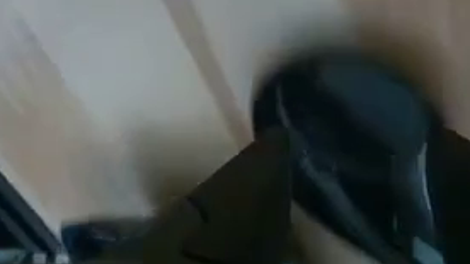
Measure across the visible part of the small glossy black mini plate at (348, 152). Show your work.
Real size ~ 4.1 cm
Edges: (334, 233), (426, 97)
Size in the image = sqrt((426 - 334)**2 + (233 - 97)**2) = 164 px
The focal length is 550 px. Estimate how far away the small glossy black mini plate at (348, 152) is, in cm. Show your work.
Distance = focal length * real size / size in the image = 550 * 4.1 / 164 = 13.8 cm
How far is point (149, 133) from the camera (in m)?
0.17
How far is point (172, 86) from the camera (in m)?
0.15
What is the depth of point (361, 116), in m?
0.13
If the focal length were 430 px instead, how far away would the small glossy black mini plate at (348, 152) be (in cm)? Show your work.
Distance = focal length * real size / size in the image = 430 * 4.1 / 164 = 10.7 cm
